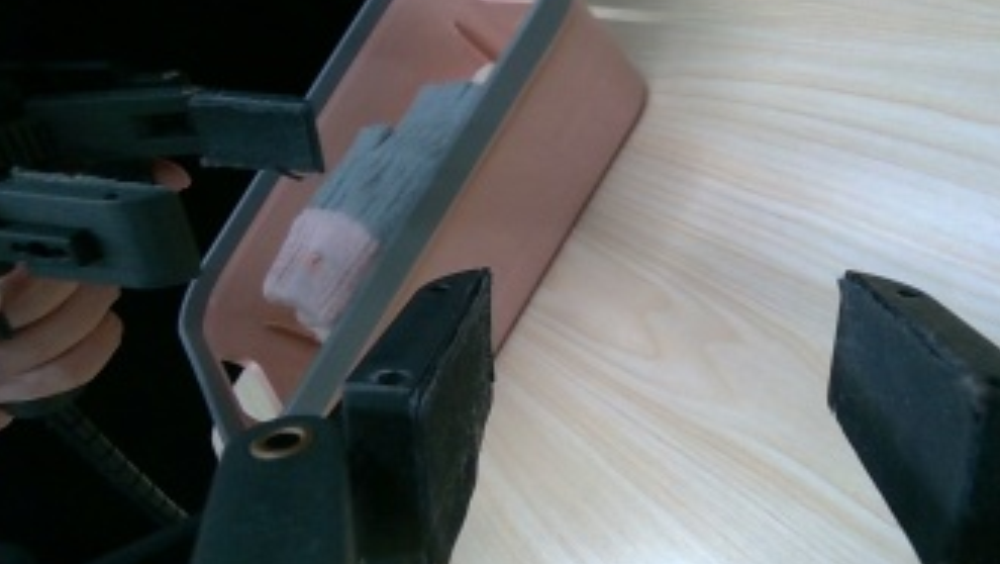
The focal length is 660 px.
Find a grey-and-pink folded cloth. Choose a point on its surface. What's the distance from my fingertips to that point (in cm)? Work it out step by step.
Where the fingertips would meet: pixel (651, 305), depth ≈ 11.2 cm
Grey-and-pink folded cloth: pixel (353, 216), depth ≈ 33.3 cm
Forward = object depth − fingertip depth = 33.3 − 11.2 = 22.1 cm
Right of the fingertips ≈ -13.3 cm
Down from the fingertips ≈ -3.2 cm
Distance = √(forward² + right² + down²) = √(22.1² + (-13.3)² + (-3.2)²) = 26.0 cm
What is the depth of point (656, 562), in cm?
24.2
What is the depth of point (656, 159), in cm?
32.9
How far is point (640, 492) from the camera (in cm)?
25.7
